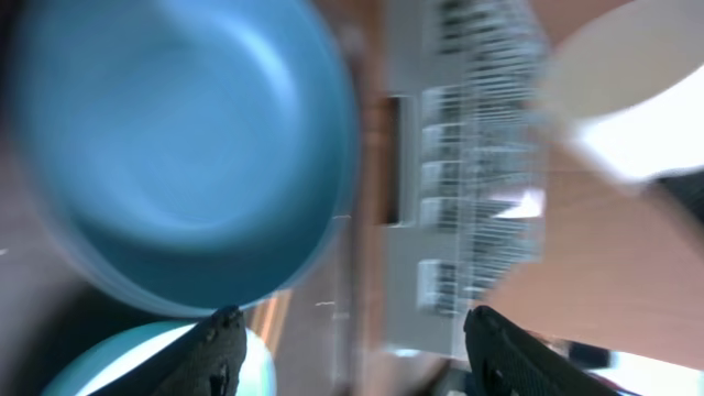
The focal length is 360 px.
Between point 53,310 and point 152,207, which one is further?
point 152,207

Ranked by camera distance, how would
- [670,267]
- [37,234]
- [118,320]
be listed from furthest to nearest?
1. [670,267]
2. [118,320]
3. [37,234]

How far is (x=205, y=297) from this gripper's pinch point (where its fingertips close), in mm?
134

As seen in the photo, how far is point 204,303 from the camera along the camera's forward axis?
19.5cm

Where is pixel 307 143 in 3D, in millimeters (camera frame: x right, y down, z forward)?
(-38, -44, 286)

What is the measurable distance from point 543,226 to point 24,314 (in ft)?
3.03

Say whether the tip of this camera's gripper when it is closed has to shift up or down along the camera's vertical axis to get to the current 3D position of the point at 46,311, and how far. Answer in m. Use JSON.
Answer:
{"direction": "down", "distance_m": 0.021}

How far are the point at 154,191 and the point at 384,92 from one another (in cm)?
28.3

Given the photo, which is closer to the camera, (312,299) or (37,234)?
(37,234)

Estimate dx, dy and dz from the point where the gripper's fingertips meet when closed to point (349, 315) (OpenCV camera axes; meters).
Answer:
(-0.005, 0.090, 0.287)

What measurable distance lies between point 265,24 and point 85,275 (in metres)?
0.19

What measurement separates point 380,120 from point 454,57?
103 mm

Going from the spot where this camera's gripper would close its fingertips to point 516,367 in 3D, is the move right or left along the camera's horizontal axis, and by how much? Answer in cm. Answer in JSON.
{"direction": "right", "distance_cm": 3.4}

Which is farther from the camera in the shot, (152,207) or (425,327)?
(425,327)

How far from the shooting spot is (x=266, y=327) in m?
0.29

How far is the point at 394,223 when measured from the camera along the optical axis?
0.42 meters

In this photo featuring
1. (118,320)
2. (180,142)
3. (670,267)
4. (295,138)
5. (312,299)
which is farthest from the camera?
(670,267)

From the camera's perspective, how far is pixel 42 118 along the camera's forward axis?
0.544 ft

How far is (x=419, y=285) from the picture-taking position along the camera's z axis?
0.41 m

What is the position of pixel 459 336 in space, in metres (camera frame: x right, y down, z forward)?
(0.115, 0.151, 0.393)

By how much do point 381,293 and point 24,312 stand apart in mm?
336

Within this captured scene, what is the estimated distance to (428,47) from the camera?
384 millimetres

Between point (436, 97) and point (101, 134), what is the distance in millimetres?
306

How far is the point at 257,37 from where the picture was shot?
0.810 ft

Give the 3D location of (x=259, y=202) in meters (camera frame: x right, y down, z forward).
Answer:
(-0.073, 0.003, 0.271)

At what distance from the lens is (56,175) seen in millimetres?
171

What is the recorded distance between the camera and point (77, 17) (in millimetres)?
175
